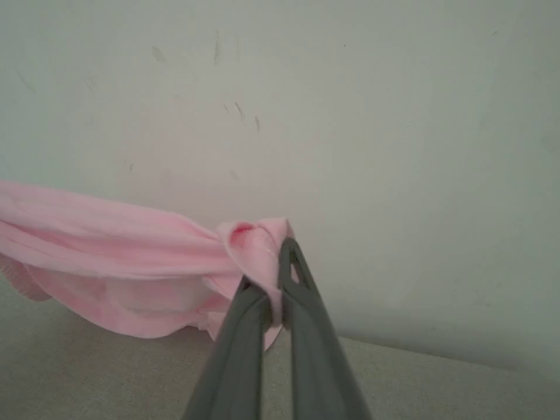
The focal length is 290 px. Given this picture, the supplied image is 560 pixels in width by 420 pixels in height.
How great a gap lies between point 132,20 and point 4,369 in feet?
1.235

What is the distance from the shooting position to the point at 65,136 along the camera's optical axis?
37.2cm

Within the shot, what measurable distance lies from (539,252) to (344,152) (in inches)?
8.44

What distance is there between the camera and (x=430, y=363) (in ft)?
0.849

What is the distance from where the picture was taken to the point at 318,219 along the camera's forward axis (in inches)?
12.72

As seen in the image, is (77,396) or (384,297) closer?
(77,396)

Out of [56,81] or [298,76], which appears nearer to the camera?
[298,76]

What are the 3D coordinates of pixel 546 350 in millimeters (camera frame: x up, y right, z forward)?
(-170, 324, 319)

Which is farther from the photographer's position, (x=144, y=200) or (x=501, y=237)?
(x=144, y=200)

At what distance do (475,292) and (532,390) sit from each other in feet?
0.345

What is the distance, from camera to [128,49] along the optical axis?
0.944 ft

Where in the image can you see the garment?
(100,251)

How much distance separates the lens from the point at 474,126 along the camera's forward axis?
0.234m

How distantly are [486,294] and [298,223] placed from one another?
224mm

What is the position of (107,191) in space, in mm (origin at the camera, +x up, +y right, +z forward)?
(26, -242, 402)

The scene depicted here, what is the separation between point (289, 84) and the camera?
0.858 feet

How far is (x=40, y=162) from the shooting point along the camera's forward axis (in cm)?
41.2

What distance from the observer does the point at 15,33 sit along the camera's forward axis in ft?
1.027
